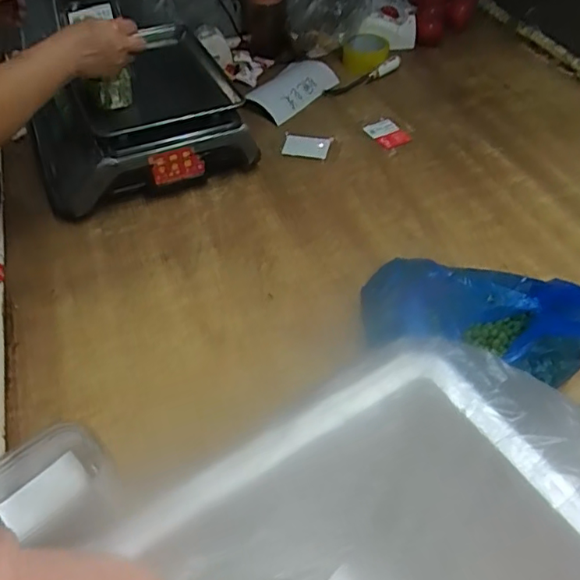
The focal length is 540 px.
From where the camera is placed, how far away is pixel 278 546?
1.179 feet

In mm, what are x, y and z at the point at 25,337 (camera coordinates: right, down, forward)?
(-346, 63, 708)

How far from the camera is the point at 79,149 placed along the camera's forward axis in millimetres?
849

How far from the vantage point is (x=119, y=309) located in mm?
738

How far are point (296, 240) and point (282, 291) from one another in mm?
109

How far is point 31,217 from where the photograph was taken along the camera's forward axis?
0.860 m

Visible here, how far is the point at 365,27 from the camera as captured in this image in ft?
4.034

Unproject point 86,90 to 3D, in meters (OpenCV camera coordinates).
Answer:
(-0.332, -0.326, 0.893)

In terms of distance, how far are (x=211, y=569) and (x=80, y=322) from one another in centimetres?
46.5

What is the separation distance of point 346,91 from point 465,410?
3.063 ft

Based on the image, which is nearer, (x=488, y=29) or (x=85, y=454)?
(x=85, y=454)

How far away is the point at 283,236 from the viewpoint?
843 millimetres

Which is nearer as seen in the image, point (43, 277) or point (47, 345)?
point (47, 345)

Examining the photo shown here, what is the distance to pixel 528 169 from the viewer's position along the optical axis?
38.00 inches

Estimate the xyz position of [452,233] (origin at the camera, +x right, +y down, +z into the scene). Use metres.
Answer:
(0.251, -0.087, 0.836)

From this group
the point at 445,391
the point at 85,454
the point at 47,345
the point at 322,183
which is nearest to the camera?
the point at 445,391

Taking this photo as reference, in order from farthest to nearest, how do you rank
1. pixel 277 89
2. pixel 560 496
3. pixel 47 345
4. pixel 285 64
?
pixel 285 64, pixel 277 89, pixel 47 345, pixel 560 496

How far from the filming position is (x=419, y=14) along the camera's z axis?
50.64 inches

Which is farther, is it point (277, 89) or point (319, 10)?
point (319, 10)

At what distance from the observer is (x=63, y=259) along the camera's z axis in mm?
807

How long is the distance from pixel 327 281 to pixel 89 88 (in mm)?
506

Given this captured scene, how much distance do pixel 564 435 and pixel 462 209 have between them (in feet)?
1.979

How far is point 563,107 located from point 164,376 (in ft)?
3.182
